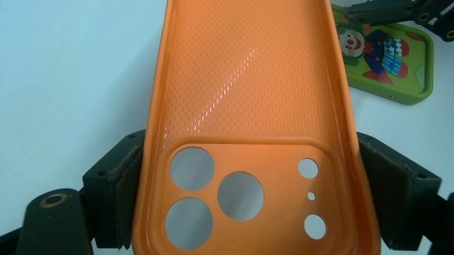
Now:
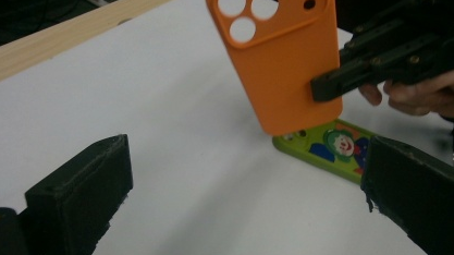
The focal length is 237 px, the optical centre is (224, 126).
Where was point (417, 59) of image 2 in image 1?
moved
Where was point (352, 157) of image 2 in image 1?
[361, 58]
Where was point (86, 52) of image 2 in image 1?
out of view
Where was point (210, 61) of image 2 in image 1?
out of view
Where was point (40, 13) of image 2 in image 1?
out of view
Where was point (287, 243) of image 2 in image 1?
hidden
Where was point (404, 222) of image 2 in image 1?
on the gripper
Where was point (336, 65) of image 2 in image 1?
moved
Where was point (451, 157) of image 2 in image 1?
out of view
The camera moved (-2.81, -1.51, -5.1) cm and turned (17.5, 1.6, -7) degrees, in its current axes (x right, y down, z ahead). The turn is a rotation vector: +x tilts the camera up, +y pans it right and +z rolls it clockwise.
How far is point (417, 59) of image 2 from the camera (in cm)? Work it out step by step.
Same point in image 1: it moved, so can't triangulate
Depth by eye ~ 16.0 cm
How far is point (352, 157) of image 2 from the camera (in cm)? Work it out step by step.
Same point in image 1: (361, 58)
Lens distortion: small
With the camera's turn undone = (361, 58) rotated by (-17.5, -1.6, 7) degrees = (351, 148)
Parallax in y = 148 - 157 = -9 px, too small to triangulate
Depth by eye ~ 26.2 cm
